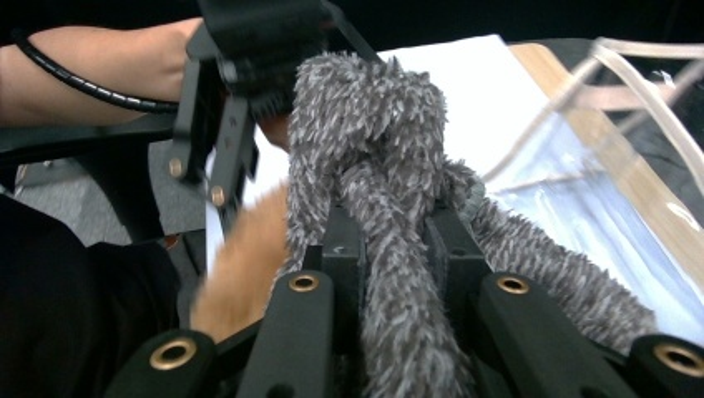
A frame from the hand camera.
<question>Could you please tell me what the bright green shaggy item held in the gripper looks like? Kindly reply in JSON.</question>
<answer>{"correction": "The shaggy item in the gripper is grey, not bright green", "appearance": "grey, furry and plush-like"}</answer>
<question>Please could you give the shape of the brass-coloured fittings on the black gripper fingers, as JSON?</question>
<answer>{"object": "brass-coloured fittings", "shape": "round, ring-like"}</answer>
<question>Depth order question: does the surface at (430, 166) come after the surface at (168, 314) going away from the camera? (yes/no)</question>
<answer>no</answer>
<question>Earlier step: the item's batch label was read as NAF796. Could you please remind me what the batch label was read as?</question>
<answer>It was NAF796.</answer>
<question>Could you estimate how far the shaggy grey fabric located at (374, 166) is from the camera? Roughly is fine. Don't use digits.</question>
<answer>ten centimetres</answer>
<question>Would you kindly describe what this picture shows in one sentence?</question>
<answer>A black gripper holds a fluffy plush-like item above a table, with a blurry orange-brown furry item, a clear plastic bag-like item and a person's arm also in view.</answer>
